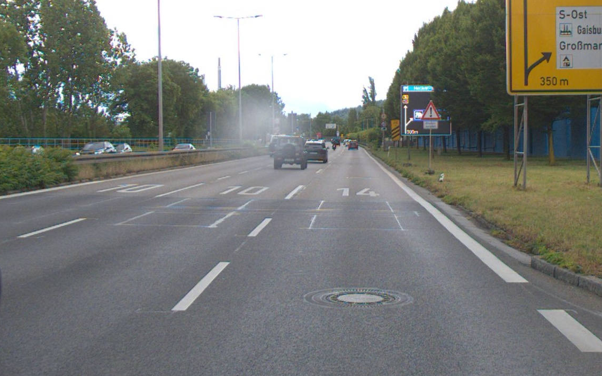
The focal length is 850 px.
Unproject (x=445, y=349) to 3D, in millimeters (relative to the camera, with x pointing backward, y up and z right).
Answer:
(-6295, -1132, 1067)

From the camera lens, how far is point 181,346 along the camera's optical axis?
21.6ft

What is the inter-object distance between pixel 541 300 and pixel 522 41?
48.9 ft

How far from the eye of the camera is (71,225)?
15.1 metres

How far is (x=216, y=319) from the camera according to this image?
7.45 m

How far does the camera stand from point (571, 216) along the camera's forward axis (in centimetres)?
1489

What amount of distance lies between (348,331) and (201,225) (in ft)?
28.1

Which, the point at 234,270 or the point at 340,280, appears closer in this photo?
the point at 340,280

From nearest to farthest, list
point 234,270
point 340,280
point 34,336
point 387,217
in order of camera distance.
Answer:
point 34,336 < point 340,280 < point 234,270 < point 387,217

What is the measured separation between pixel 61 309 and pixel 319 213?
1046 centimetres

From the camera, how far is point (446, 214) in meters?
17.6

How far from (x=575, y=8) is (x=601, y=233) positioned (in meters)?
11.7

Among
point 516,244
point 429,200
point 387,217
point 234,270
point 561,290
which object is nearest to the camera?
point 561,290

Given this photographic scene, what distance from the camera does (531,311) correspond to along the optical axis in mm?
7711

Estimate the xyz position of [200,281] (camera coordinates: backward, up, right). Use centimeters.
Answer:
(-937, -95, -107)

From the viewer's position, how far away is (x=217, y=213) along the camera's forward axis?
17.7 metres

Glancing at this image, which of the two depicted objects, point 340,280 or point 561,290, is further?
point 340,280

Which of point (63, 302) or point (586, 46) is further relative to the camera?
point (586, 46)

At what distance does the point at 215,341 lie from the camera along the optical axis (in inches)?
258

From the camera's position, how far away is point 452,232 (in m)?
14.4

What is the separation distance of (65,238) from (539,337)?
8528mm

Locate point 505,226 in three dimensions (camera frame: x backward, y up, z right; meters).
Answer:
(-14.62, -0.65, 3.54)

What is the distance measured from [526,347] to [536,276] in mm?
3160
